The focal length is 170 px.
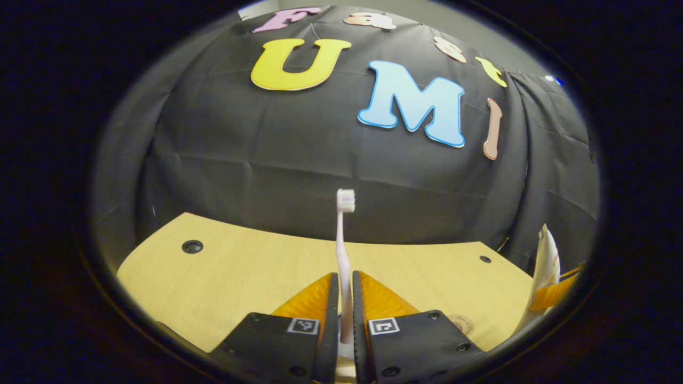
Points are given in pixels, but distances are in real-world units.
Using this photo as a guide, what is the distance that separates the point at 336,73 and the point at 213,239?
636 mm

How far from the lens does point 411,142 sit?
0.488 m

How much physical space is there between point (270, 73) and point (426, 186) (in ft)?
2.244

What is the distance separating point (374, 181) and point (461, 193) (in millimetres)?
400

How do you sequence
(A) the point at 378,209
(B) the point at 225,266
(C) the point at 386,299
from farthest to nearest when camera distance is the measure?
1. (A) the point at 378,209
2. (B) the point at 225,266
3. (C) the point at 386,299

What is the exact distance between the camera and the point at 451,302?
0.228m

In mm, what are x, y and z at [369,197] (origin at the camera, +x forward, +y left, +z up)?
(515, -82, -8)

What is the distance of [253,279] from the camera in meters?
0.244

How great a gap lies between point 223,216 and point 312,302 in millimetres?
542

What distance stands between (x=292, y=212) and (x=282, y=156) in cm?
18.8

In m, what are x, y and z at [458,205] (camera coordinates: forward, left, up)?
(0.588, -0.479, -0.048)

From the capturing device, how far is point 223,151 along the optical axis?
0.418 metres

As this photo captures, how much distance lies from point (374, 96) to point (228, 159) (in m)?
0.501

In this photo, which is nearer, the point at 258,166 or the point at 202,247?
the point at 202,247

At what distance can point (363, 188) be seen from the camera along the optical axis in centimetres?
50.6

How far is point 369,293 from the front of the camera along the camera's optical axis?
97 millimetres

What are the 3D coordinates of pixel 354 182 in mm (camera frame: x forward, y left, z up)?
(498, -34, 42)

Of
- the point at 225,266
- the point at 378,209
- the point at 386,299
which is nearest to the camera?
the point at 386,299

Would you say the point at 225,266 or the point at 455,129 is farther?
the point at 455,129

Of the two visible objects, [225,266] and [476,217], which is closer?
[225,266]

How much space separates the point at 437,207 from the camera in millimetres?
565

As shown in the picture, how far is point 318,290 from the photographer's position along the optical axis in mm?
100

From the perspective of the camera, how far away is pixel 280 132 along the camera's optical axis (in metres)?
0.435
